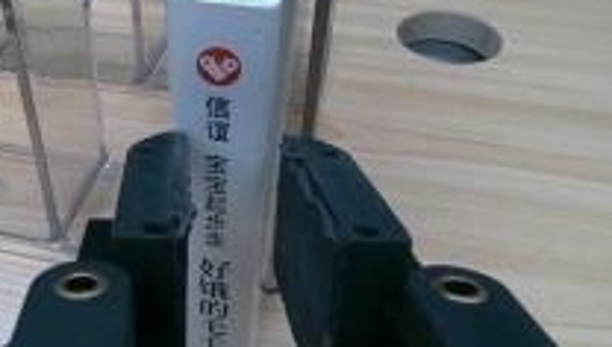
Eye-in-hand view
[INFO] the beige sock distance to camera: Not in this picture.
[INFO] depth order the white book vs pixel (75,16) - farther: Pixel (75,16).
